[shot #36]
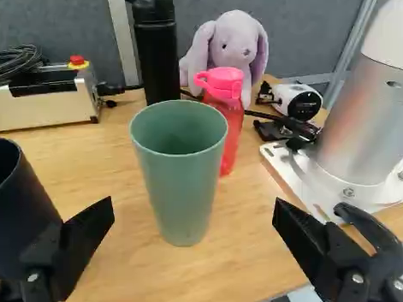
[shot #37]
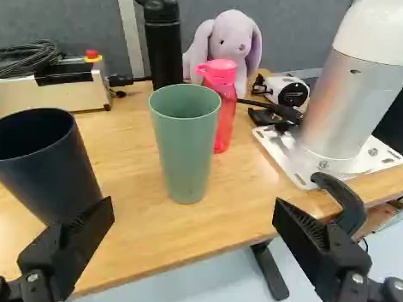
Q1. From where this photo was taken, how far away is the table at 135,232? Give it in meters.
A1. In this image, the depth of the table at 135,232 is roughly 0.295 m.

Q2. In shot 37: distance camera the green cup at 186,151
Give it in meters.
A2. From the lens, the green cup at 186,151 is about 0.246 m away.

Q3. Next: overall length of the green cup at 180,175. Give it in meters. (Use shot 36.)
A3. The estimate for the length of the green cup at 180,175 is 0.151 m.

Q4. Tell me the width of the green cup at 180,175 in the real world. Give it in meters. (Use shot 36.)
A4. To grasp the green cup at 180,175, the gripper must open about 0.072 m.

